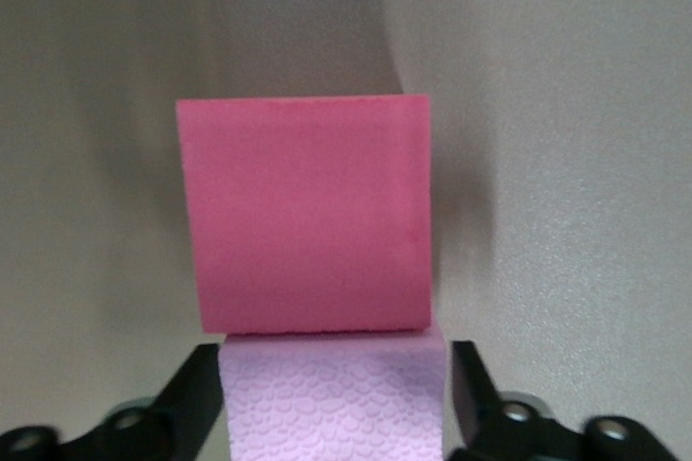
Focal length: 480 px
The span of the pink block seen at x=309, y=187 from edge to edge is 5.8 cm.
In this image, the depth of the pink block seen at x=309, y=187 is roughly 11.4 cm.
